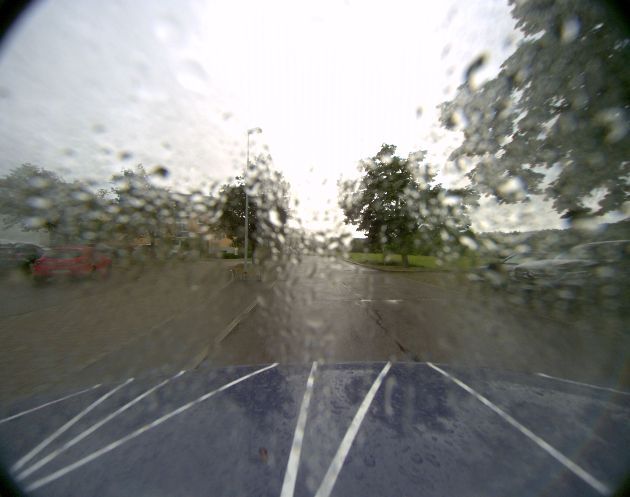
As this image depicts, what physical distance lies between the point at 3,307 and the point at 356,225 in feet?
60.6

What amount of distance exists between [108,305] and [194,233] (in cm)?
3271

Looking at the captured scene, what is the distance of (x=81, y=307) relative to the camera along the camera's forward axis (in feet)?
20.3

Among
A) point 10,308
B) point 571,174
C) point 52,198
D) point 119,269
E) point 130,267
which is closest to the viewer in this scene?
point 571,174

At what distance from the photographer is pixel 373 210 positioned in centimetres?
1592

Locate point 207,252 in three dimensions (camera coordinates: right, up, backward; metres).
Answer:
(-15.96, -0.29, -32.61)

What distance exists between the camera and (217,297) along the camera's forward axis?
757 centimetres

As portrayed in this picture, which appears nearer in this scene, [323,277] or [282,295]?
[282,295]

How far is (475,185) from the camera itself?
21.7 feet

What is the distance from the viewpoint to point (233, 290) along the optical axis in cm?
891

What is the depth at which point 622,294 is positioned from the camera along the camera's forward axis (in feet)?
15.2

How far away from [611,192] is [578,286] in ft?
14.3

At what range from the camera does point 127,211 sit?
16.8m

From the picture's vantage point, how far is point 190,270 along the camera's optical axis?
50.1ft

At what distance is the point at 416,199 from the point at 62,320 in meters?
18.3

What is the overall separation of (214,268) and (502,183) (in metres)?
17.0

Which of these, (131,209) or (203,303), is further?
(131,209)

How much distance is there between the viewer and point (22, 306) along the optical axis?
6.36 metres

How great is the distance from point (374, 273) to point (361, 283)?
410 cm

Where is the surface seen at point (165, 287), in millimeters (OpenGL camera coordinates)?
(-6202, -1522, -9118)

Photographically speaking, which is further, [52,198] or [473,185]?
[52,198]

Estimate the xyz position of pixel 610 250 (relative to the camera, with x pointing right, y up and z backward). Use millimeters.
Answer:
(7440, 7, -5592)

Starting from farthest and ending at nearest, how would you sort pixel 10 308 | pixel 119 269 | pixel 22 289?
1. pixel 119 269
2. pixel 22 289
3. pixel 10 308
